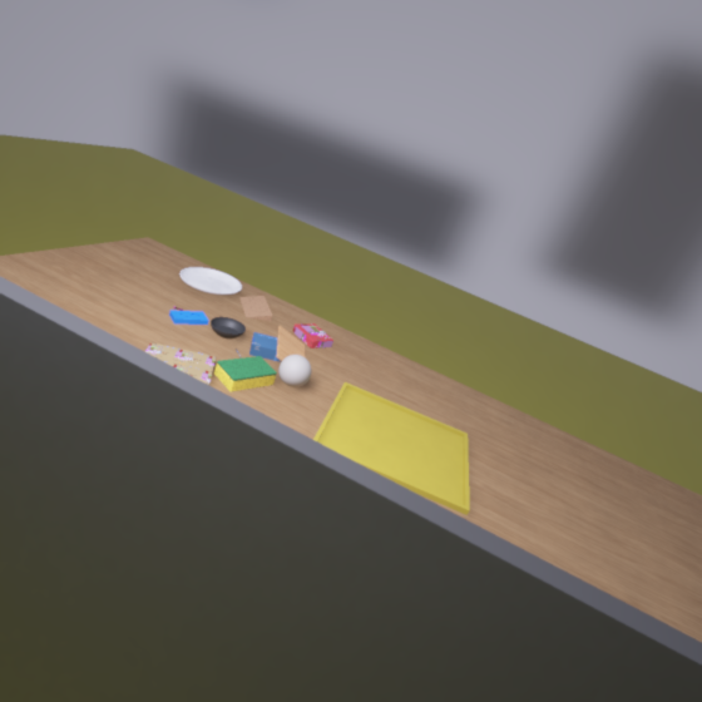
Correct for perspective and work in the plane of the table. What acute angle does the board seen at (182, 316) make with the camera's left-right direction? 34 degrees
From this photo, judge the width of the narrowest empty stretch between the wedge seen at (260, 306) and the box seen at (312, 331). 6.4 cm
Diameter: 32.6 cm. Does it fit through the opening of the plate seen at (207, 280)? Nope
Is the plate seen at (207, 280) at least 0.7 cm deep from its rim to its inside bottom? Yep
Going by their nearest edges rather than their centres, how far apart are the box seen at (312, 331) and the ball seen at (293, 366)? 15.9 cm
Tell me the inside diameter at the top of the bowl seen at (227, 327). 7.7 cm
